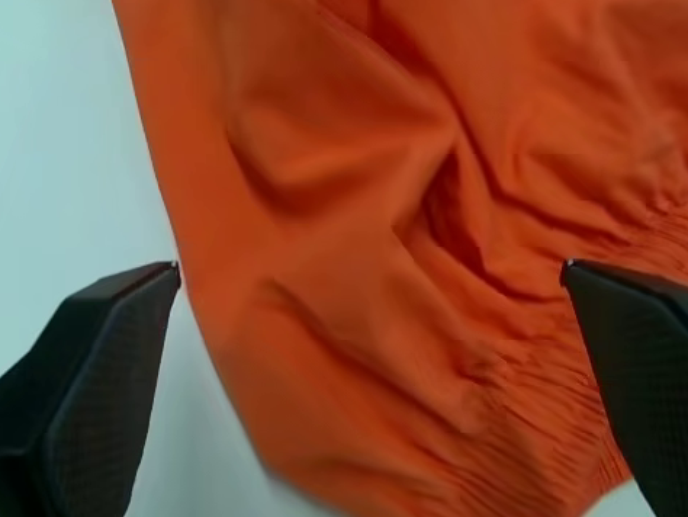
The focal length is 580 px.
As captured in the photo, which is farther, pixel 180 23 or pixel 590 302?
pixel 180 23

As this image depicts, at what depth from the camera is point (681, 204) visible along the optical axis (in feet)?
0.62

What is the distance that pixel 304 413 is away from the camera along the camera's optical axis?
0.15 m

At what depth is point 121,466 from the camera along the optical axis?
0.07m

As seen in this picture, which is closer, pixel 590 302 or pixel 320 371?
pixel 590 302

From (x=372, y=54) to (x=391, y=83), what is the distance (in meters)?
0.01

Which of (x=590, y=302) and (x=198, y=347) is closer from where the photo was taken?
(x=590, y=302)

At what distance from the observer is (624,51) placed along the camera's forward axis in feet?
0.65

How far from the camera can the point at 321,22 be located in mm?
166

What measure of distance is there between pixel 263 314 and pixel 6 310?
2.88 inches

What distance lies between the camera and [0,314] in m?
0.16

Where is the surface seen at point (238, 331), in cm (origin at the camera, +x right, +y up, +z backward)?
(-2.9, -2.1, -16.1)

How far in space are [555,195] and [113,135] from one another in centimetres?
14.6

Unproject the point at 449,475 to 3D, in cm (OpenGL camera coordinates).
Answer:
(2.8, -5.8, -15.8)

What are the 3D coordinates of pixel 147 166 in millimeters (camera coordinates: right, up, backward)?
(-67, 31, -189)

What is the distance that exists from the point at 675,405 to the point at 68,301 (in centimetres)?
7.9

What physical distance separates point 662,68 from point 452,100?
0.08m

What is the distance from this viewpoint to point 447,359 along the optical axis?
0.532ft

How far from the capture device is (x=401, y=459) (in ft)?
0.51

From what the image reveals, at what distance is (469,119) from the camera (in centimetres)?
17.9

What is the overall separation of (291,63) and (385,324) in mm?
81
